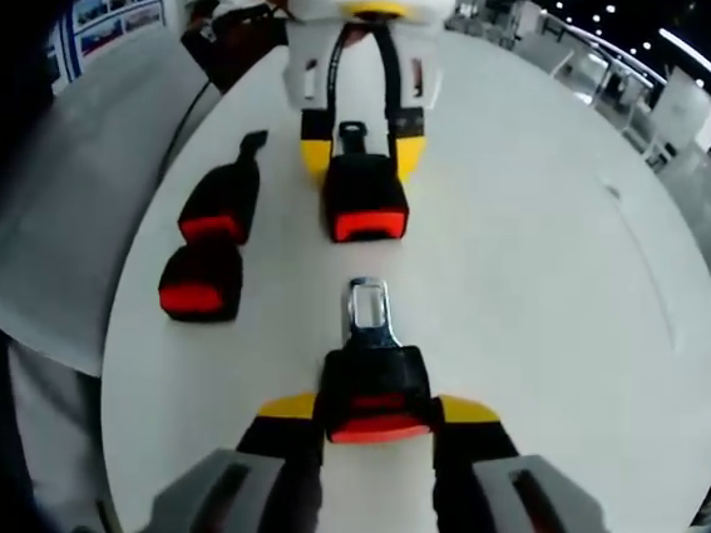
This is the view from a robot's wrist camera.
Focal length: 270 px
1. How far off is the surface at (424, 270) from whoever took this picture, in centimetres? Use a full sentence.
Seen from the camera, the surface at (424, 270) lies at a depth of 17.0 centimetres.
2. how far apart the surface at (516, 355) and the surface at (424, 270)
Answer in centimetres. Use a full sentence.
The distance of the surface at (516, 355) from the surface at (424, 270) is about 8.4 centimetres.
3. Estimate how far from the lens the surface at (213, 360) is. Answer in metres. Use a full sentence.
The surface at (213, 360) has a depth from the camera of 0.136 metres.
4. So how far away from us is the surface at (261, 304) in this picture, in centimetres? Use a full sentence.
Along the camera's viewing axis, the surface at (261, 304) is 15.6 centimetres out.
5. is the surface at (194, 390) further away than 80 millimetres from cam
yes
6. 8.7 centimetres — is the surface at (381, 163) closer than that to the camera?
no
